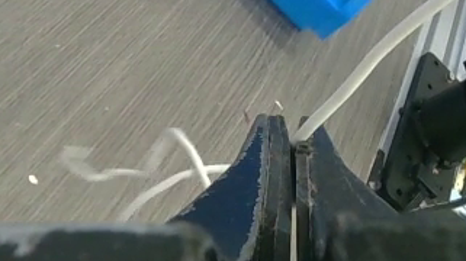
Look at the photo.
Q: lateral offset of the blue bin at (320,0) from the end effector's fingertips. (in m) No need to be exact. 0.02 to the right
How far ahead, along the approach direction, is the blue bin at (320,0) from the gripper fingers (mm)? 234
